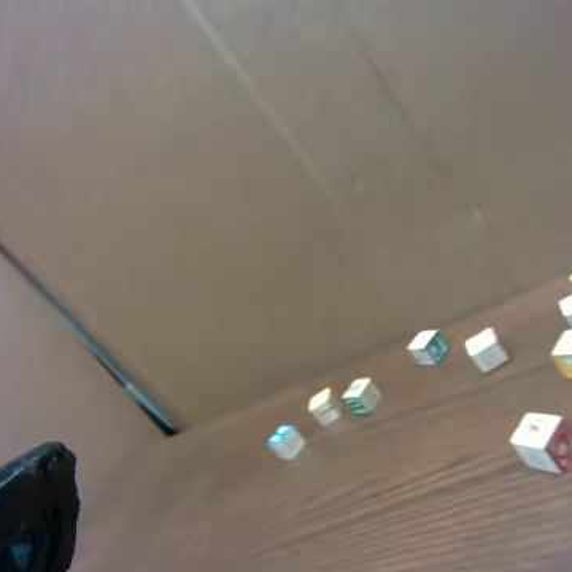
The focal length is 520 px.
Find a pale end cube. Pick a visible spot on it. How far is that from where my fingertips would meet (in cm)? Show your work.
Where the fingertips would meet: pixel (345, 473), depth: about 9.5 cm
Pale end cube: pixel (544, 439), depth: about 36.5 cm
Ahead = object depth - fingertip depth = 36.5 - 9.5 = 27.0 cm
Right of the fingertips: about 14.1 cm
Down from the fingertips: about 7.6 cm
Total distance = sqrt(ahead^2 + right^2 + down^2) = sqrt(27.0^2 + 14.1^2 + 7.6^2) = 31.4 cm
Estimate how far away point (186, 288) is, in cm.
86.1
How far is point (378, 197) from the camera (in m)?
0.634
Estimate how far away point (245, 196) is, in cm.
70.7
